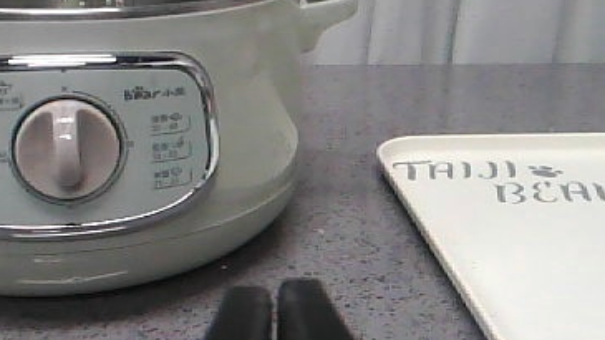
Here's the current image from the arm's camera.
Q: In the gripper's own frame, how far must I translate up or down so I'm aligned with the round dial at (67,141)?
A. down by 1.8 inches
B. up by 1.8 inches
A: A
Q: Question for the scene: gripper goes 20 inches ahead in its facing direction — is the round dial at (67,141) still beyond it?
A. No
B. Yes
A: A
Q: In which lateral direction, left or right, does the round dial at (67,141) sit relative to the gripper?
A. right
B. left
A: B
